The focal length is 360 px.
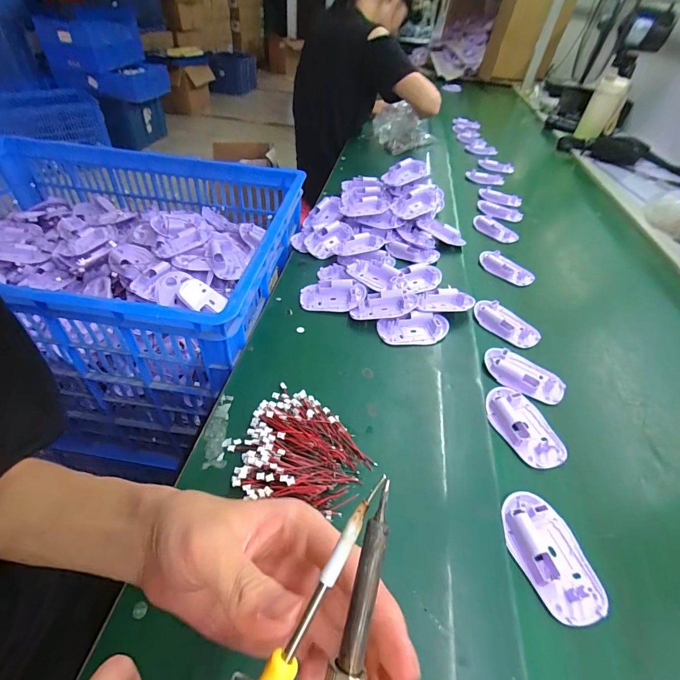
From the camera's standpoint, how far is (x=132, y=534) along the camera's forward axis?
0.686ft

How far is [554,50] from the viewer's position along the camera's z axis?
5.144 ft

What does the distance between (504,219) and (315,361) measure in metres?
0.556

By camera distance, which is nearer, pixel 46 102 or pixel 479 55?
pixel 479 55

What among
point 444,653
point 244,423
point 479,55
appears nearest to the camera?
point 444,653

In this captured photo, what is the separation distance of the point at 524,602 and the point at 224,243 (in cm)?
59.1

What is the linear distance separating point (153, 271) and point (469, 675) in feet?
1.860

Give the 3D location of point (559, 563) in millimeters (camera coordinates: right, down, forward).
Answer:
(187, 190, 321)

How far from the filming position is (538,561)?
30.9cm

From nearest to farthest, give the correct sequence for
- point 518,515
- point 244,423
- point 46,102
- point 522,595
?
point 522,595, point 518,515, point 244,423, point 46,102

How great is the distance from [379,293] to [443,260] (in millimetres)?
178

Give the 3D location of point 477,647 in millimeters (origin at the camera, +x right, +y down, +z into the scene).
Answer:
(99, 222, 271)

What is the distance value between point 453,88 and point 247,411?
177.8 cm

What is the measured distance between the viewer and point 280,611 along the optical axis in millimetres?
132

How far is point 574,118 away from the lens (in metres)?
1.192

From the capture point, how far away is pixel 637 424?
1.423ft

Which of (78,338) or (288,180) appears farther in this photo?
(288,180)

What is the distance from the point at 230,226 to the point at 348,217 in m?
0.232

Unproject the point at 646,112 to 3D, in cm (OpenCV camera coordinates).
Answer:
(94.5, -70.4, 112.6)

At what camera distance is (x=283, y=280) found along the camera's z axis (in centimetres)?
57.8

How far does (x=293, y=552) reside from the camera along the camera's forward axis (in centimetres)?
17.9

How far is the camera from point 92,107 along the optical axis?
1960mm

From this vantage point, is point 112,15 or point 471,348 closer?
point 471,348
